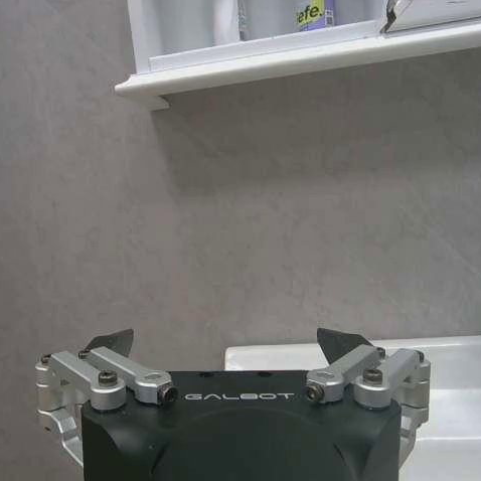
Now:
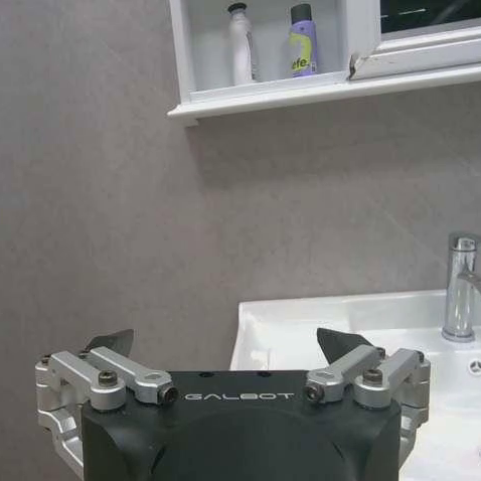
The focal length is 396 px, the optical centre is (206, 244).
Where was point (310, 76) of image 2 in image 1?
[325, 30]
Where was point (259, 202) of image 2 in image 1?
[252, 214]
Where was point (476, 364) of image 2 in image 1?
out of view
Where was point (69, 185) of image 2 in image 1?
[2, 191]
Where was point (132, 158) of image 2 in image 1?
[81, 154]
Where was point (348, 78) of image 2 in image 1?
[384, 30]
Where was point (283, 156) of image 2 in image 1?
[285, 150]
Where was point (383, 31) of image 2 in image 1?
out of view
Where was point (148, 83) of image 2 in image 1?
[100, 50]
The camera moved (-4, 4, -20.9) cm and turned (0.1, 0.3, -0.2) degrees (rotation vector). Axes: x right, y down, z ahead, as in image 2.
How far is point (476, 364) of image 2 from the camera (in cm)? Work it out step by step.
Same point in image 1: out of view, so can't triangulate
Depth by eye ≈ 64.7 cm
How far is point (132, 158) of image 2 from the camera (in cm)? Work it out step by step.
Same point in image 1: (81, 154)
Lens distortion: small
Corrected for the turn = (81, 154) rotated by (-0.1, -0.3, 0.2) degrees = (79, 154)
Parallax in x = 79 − 132 = -53 px
Pixels from centre = 79 − 206 = -127 px
Depth = (focal length × move right − pixels from centre × move ahead) / parallax = (396 × (-4) − (-127) × (-20.9)) / (-53) = (-1584 − 2654.3) / (-53) = -4238.3 / (-53) = 80.0 cm
